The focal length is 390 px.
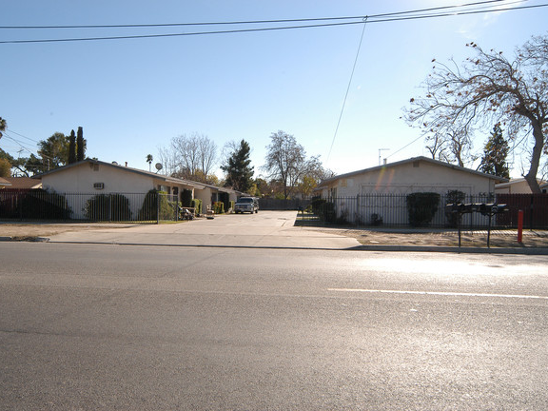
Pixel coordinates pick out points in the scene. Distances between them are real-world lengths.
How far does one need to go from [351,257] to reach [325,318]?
20.2ft

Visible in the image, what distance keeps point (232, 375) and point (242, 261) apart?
258 inches

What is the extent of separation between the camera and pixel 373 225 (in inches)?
899

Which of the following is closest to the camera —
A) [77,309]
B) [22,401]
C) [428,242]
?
[22,401]

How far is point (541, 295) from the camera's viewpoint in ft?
21.9

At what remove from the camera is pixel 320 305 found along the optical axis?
5835 millimetres

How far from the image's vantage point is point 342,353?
13.5 ft

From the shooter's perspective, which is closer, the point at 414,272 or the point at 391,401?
the point at 391,401

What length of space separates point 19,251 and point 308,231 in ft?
38.9

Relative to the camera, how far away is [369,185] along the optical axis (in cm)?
2374

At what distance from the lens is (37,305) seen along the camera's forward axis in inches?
218

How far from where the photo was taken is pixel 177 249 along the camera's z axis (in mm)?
12726

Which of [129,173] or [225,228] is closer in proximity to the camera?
[225,228]

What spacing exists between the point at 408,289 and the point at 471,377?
3.37 meters

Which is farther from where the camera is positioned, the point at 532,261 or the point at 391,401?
the point at 532,261

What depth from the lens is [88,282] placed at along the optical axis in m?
7.12

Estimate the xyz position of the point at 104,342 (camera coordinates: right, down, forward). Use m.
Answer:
(-1.88, 1.51, 4.27)

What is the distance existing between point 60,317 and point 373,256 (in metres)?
8.65

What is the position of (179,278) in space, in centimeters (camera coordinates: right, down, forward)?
(-186, 143, 764)

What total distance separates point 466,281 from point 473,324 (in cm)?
298

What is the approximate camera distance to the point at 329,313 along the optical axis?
17.9 feet

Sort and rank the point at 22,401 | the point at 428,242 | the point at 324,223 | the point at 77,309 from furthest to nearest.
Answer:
the point at 324,223 → the point at 428,242 → the point at 77,309 → the point at 22,401

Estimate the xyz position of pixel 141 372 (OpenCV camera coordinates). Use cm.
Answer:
(-123, 154, 358)
